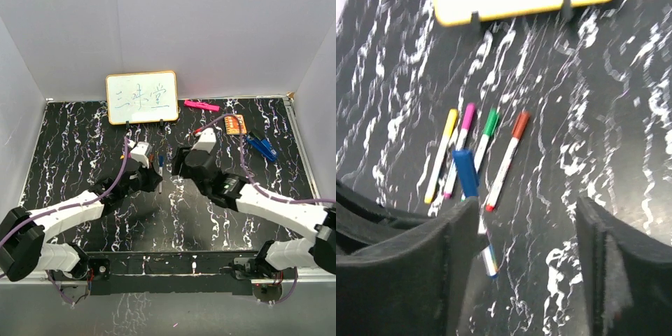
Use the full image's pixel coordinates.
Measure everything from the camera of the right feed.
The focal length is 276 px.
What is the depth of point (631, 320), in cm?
7.1
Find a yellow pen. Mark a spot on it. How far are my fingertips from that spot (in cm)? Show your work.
Where the fingertips would meet: pixel (527, 201), depth ≈ 14.9 cm
Yellow pen: pixel (442, 150), depth ≈ 40.6 cm
Forward = object depth - fingertip depth = 40.6 - 14.9 = 25.7 cm
Right of the fingertips ≈ -13.9 cm
Down from the fingertips ≈ -4.6 cm
Total distance = sqrt(forward^2 + right^2 + down^2) = sqrt(25.7^2 + (-13.9)^2 + (-4.6)^2) = 29.6 cm
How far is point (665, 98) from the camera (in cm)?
33.5
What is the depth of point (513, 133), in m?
0.373
